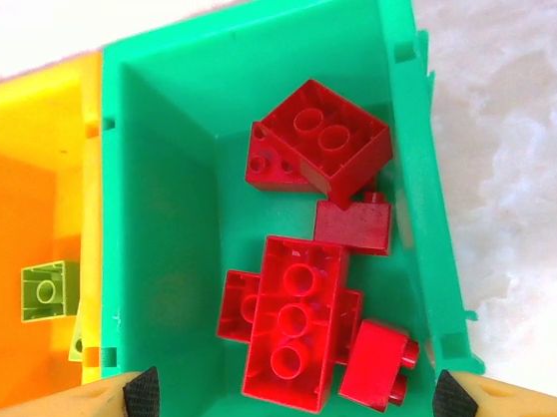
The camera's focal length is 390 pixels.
<question>Sweeping sideways from the photo's centre, which direction gets you to the square green lego @ (51, 283) before you hit the edge, left or right?</question>
<answer>Left</answer>
<question>If the small red plastic brick @ (362, 226) were pushed straight away from the square green lego @ (51, 283), which way would it move from the camera's view, left or right?</question>
<answer>Right</answer>
